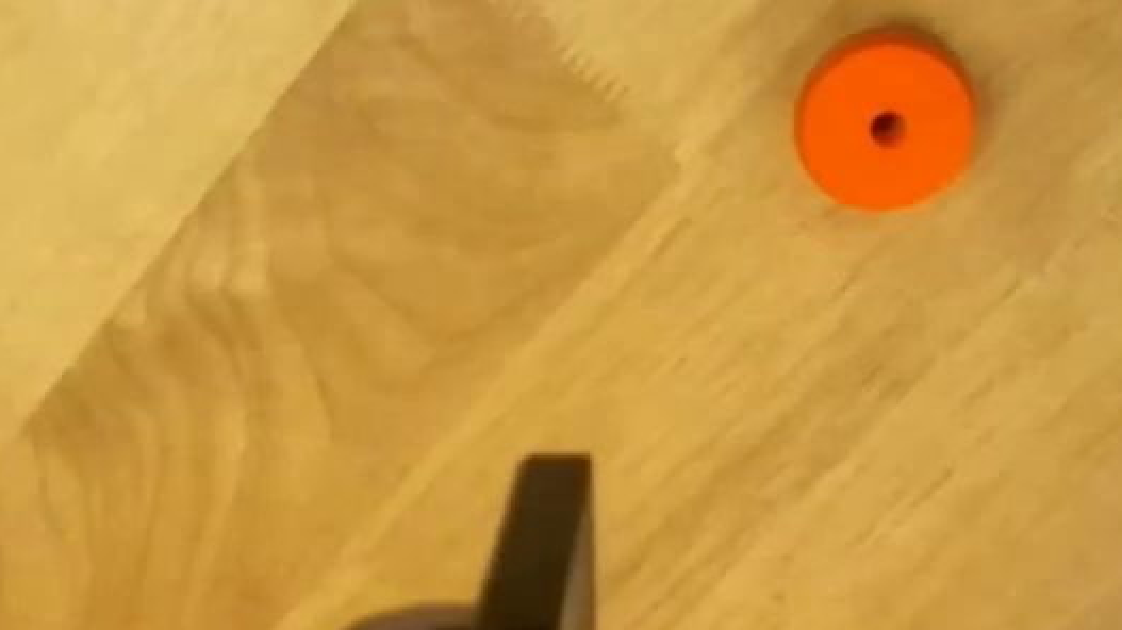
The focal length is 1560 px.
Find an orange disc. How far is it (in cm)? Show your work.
Position in the image: (884, 113)
Edge pixels: (795, 120), (974, 120)
Size in the image = 974 - 795 = 179 px
Real size ~ 3.7 cm
Distance = focal length * real size / size in the image = 1560 * 3.7 / 179 = 32.2 cm
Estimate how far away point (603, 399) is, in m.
0.37
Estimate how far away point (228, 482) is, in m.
0.37
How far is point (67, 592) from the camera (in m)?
0.38
